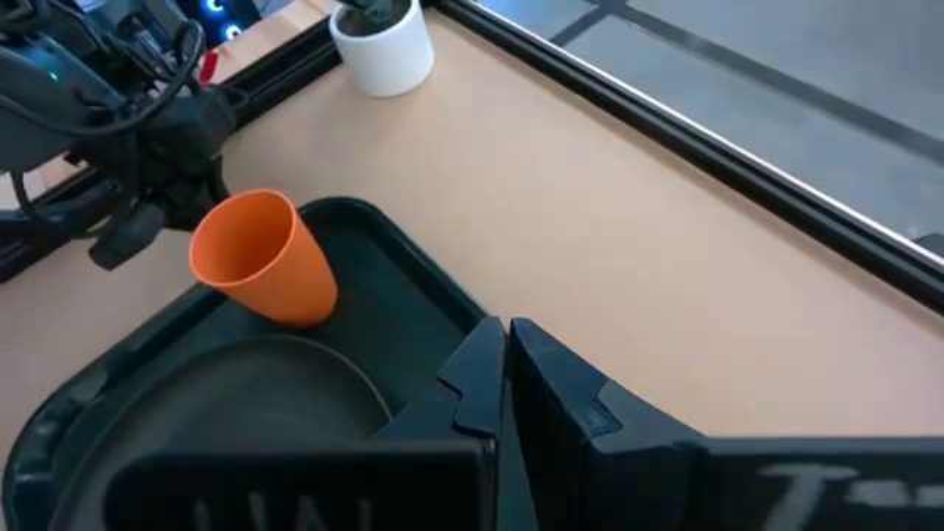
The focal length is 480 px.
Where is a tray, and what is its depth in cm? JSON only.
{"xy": [404, 317], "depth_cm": 40.1}
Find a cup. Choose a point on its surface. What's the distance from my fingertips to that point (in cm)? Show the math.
Where the fingertips would meet: pixel (517, 347), depth ≈ 10.9 cm
Cup: pixel (286, 264), depth ≈ 34.1 cm
Forward = object depth − fingertip depth = 34.1 − 10.9 = 23.2 cm
Right of the fingertips ≈ -14.3 cm
Down from the fingertips ≈ -2.0 cm
Straight-line distance = √(forward² + right² + down²) = √(23.2² + (-14.3)² + (-2.0)²) = 27.3 cm
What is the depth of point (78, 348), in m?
0.459
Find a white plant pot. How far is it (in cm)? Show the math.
Pixel: (388, 56)
Edge pixels: (342, 57), (426, 34)
Span in the image = √((426 − 342)² + (57 − 34)²) = 87 px
Actual span ≈ 9.9 cm
Distance from the camera = focal length × actual span ÷ span in the image = 480 × 9.9 ÷ 87 = 54.6 cm
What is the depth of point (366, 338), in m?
0.397
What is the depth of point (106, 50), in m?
0.340
